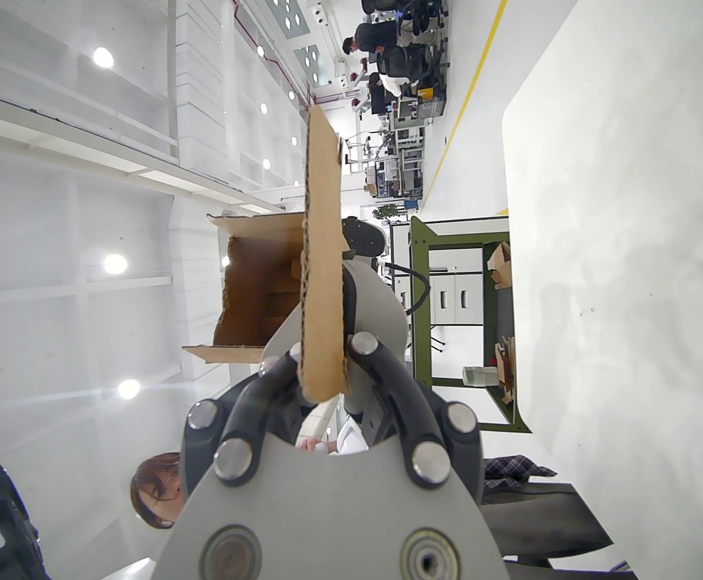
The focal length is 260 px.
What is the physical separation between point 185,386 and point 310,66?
6.50 metres

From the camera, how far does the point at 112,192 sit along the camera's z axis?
10.732 ft

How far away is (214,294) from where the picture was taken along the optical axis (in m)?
4.32

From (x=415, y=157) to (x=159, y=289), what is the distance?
14.061 ft

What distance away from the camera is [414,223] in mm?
780

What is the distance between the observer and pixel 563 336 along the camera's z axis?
34.0cm

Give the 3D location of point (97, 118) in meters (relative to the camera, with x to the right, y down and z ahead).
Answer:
(-3.125, -1.955, 2.953)

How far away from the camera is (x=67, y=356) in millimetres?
2630

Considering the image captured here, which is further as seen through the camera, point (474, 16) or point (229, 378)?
point (229, 378)

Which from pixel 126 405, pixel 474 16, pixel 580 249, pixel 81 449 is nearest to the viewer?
pixel 580 249

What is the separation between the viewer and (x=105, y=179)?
3.20m

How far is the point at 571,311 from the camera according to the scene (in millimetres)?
322

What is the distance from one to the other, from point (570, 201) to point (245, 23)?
704.6 cm

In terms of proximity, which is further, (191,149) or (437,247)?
(191,149)

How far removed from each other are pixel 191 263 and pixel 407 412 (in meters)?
4.68

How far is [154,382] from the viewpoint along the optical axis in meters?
3.40

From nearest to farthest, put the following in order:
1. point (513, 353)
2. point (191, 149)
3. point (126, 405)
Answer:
point (513, 353) < point (126, 405) < point (191, 149)

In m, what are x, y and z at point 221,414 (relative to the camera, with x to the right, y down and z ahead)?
(-0.035, 0.038, 0.070)

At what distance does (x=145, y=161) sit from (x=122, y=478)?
4.01 m

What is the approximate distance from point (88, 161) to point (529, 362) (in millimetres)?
4580

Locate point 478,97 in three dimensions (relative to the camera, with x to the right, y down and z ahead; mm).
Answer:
(959, -1321, 1854)

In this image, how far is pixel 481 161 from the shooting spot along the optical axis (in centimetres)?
192.7

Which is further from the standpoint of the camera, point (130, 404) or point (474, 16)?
point (130, 404)
